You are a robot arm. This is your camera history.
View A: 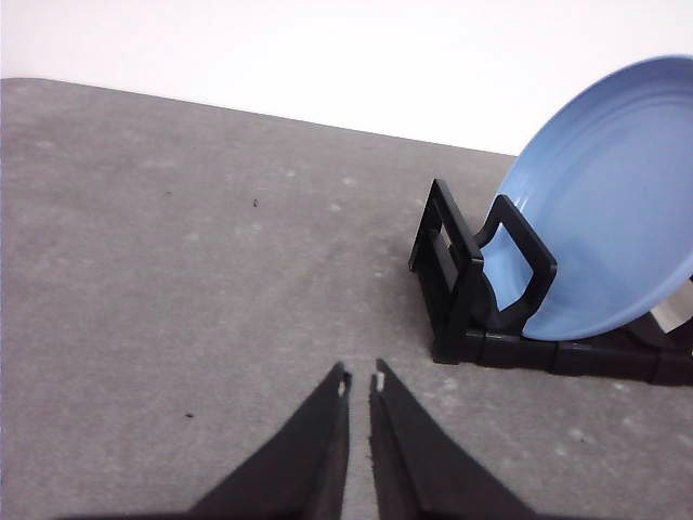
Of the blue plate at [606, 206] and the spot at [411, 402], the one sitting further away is the blue plate at [606, 206].
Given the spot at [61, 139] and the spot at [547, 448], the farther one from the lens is the spot at [61, 139].
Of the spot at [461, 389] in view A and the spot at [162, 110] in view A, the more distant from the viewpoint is the spot at [162, 110] in view A.
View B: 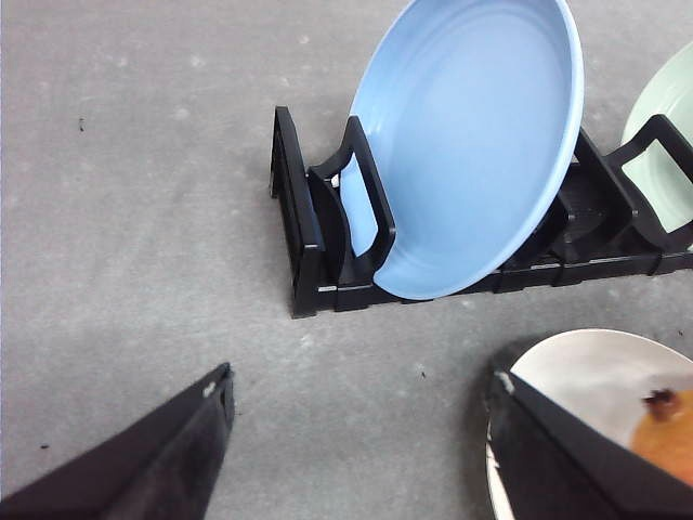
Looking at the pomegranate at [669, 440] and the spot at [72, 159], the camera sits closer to the pomegranate at [669, 440].
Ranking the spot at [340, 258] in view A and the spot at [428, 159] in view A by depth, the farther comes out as the spot at [428, 159] in view A.
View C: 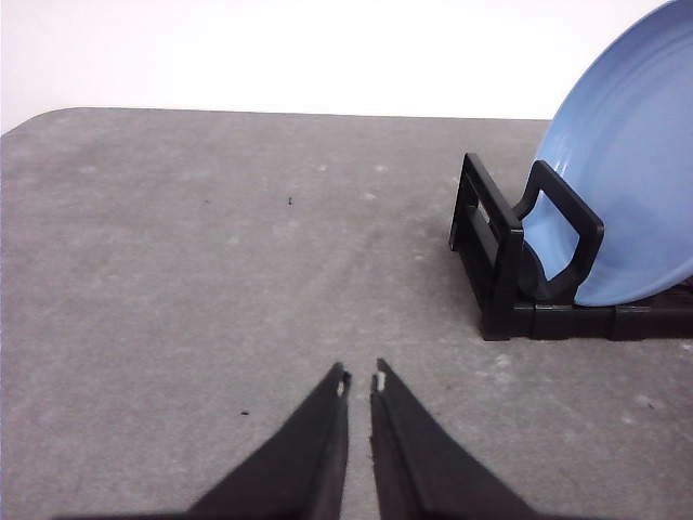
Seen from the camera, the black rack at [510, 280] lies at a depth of twenty-nine centimetres.
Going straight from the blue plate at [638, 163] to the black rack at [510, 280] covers thirteen centimetres.
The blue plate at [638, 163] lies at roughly thirty-three centimetres from the camera.
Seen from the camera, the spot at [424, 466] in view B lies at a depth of twenty-nine centimetres.
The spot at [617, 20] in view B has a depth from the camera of sixty-seven centimetres.
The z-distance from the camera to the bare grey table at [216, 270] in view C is thirty-six centimetres.
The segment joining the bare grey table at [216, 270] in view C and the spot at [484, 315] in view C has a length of nineteen centimetres.
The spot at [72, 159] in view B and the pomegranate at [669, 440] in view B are forty-five centimetres apart.
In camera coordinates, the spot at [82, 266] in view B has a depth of thirty-two centimetres.
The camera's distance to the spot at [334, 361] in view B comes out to thirty-two centimetres.
